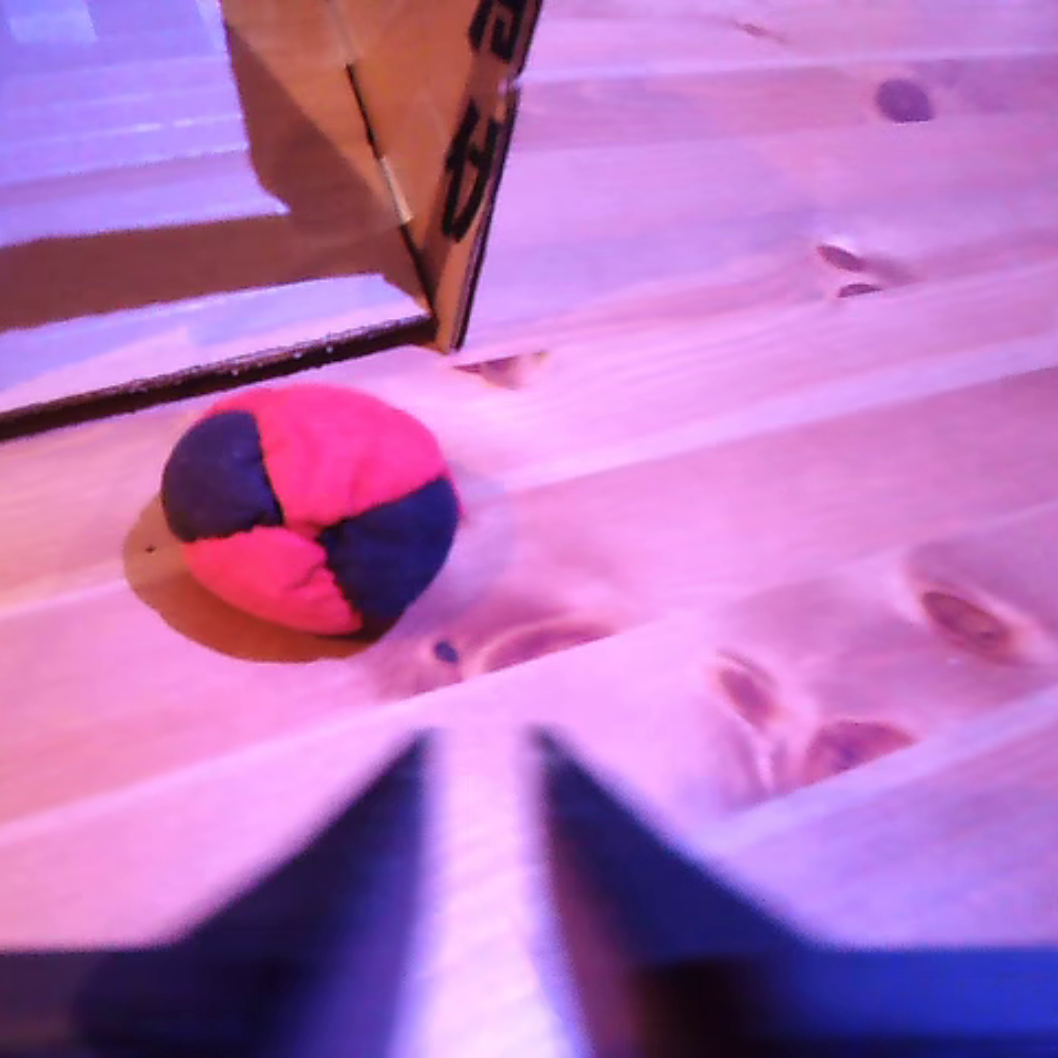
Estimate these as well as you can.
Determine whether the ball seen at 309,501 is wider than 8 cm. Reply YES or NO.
NO
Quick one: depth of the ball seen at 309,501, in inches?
About 7.4 in from the camera.
